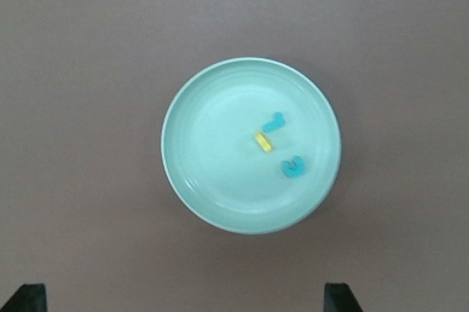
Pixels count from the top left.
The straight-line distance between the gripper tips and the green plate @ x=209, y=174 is 38.1 cm.
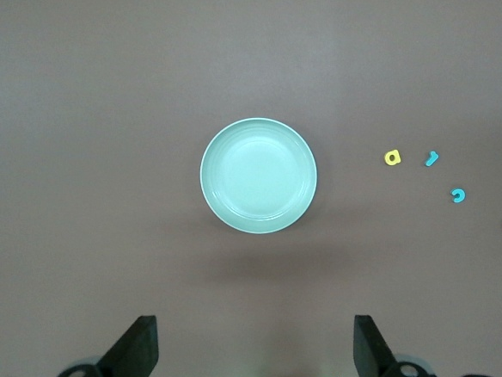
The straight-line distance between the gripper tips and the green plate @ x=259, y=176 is 43.4 cm.
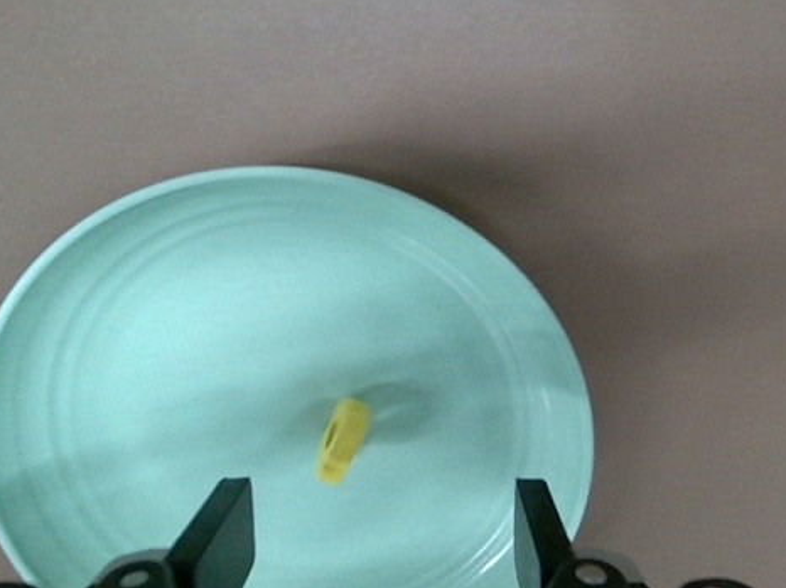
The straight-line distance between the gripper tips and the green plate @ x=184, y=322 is 9.5 cm.
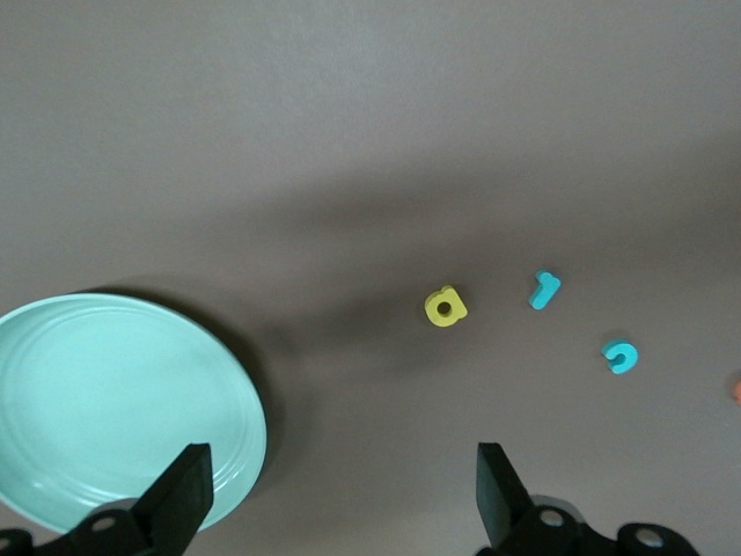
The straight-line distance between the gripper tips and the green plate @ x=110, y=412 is 23.5 cm.
